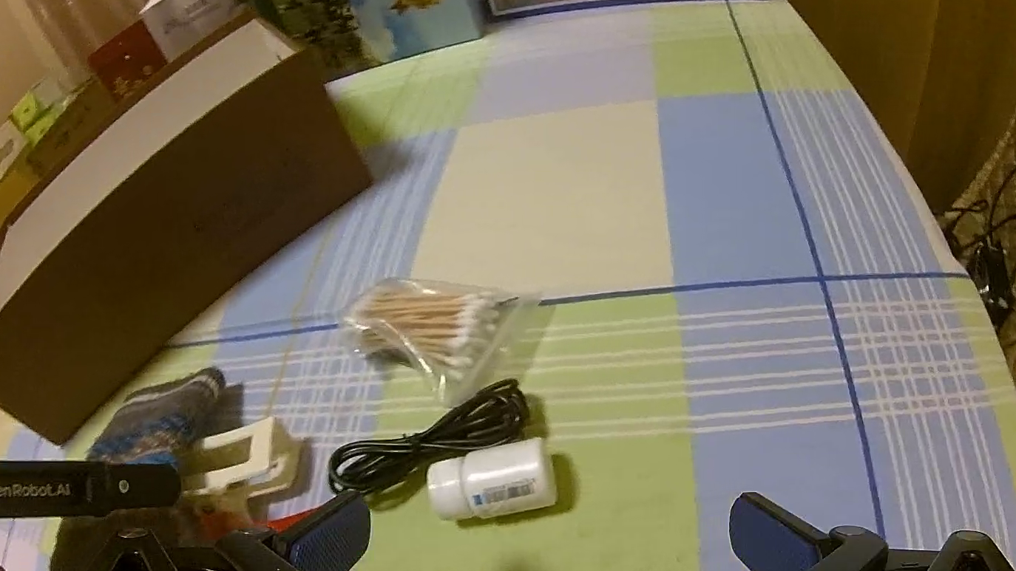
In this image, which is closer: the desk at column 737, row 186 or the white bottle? the white bottle
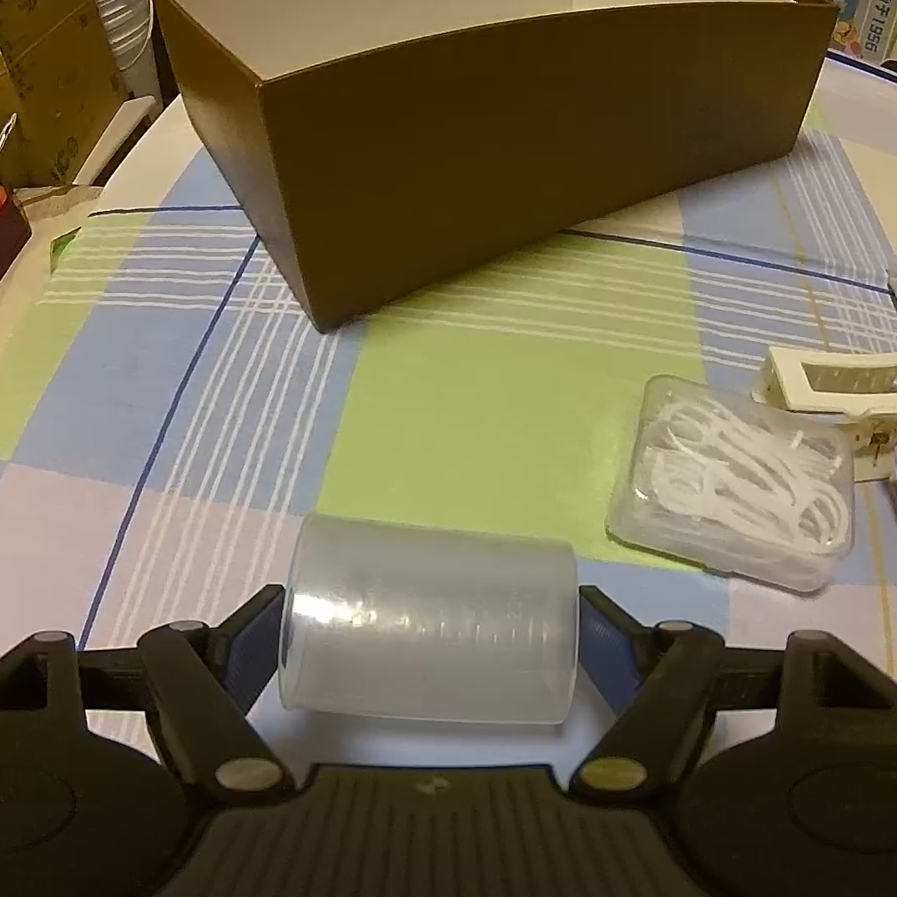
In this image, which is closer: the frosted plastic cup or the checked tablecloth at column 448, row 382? the frosted plastic cup
